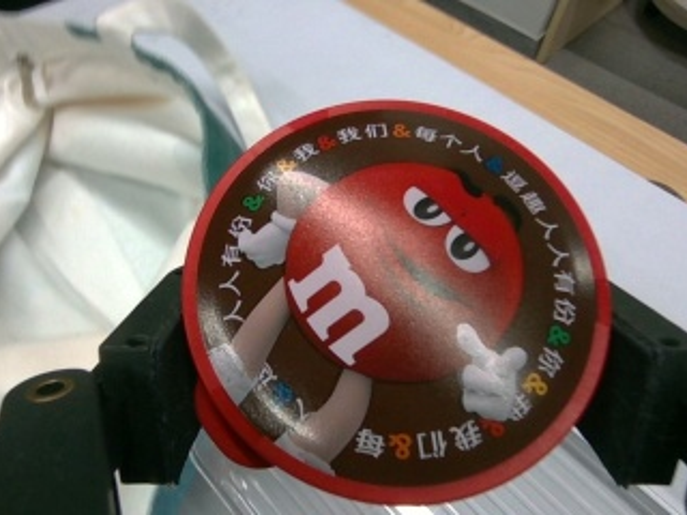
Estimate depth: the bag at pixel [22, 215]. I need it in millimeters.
313 millimeters.

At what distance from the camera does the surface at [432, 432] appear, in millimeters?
68 millimeters.

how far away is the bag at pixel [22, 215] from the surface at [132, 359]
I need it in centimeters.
31.5 centimeters.

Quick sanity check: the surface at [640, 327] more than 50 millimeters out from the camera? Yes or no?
Yes.

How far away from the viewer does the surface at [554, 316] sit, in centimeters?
7.3 centimeters.

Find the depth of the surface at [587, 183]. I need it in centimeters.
35.3 centimeters.

